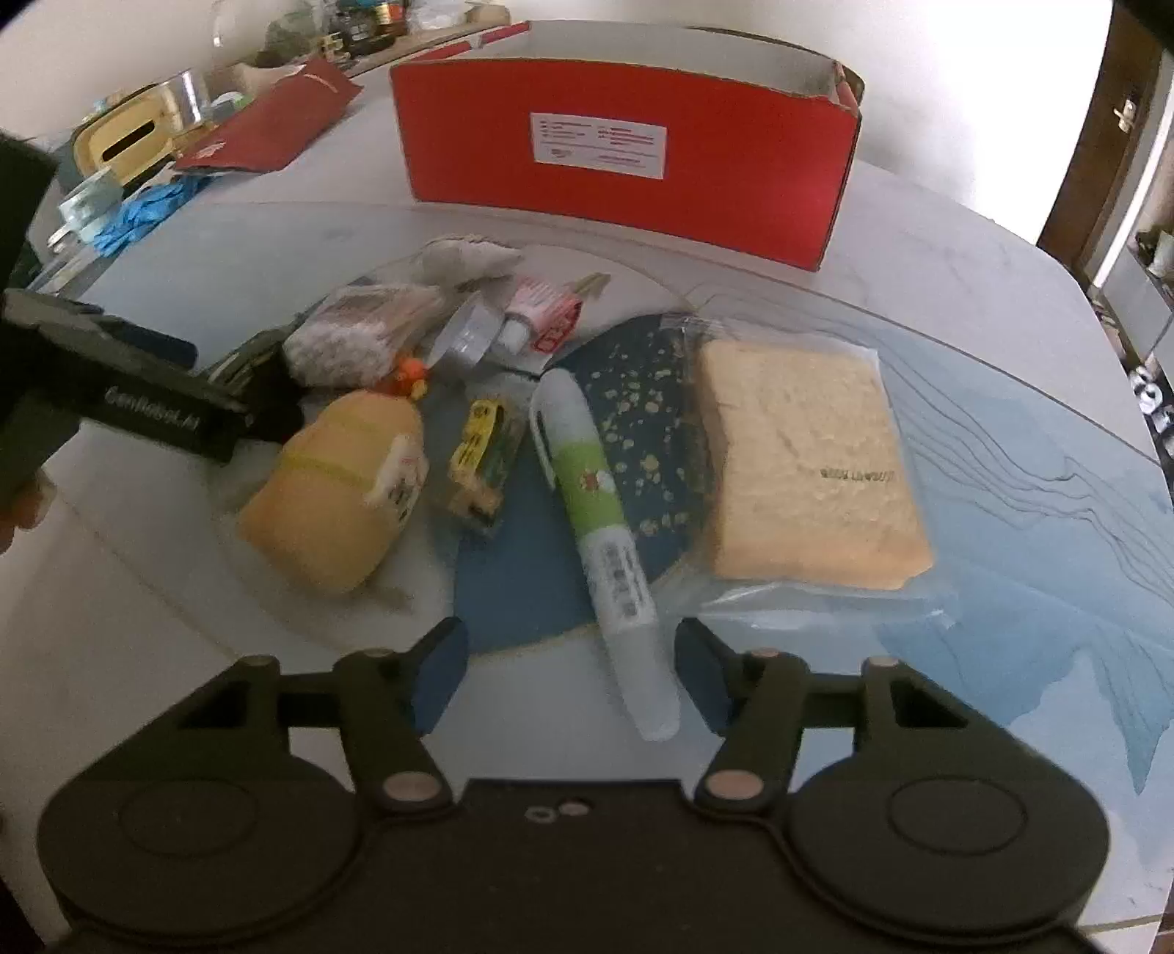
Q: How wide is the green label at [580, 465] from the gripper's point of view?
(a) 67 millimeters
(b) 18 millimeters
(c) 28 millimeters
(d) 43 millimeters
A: b
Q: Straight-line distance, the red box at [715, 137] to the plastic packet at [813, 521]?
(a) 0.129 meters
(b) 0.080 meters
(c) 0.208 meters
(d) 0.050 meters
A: c
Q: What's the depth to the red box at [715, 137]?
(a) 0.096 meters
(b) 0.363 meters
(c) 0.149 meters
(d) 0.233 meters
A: d
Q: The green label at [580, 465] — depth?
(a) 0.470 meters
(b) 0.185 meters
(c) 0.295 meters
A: b
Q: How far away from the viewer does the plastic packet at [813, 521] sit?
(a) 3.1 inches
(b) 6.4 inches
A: b
